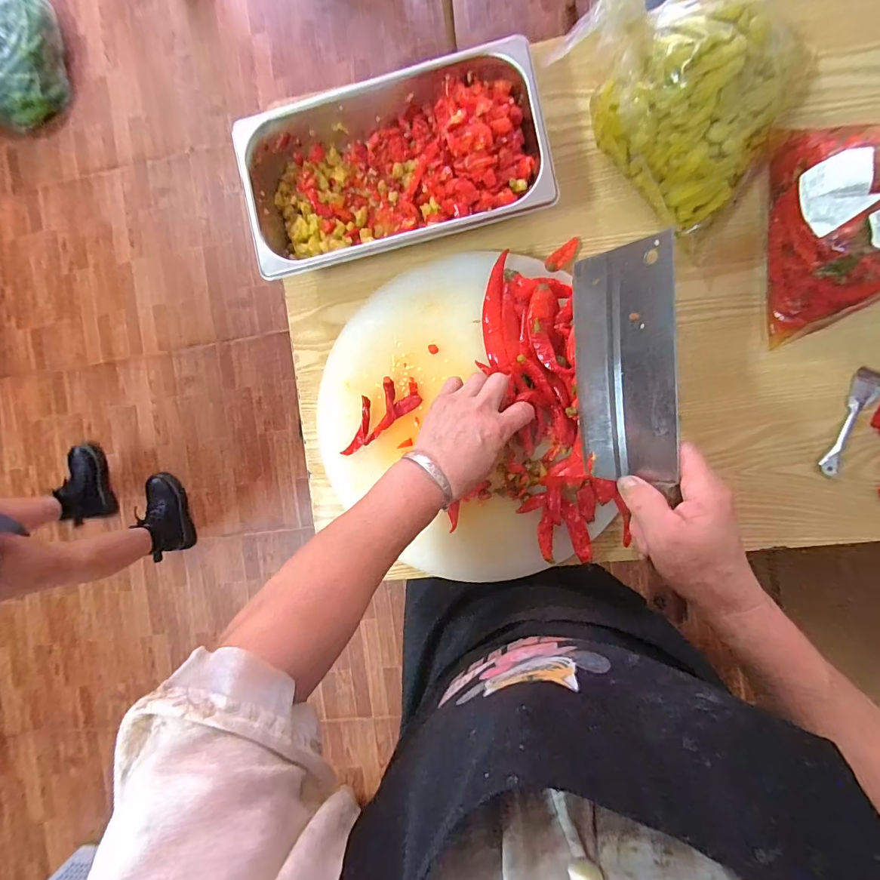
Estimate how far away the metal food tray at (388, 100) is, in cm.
46.5
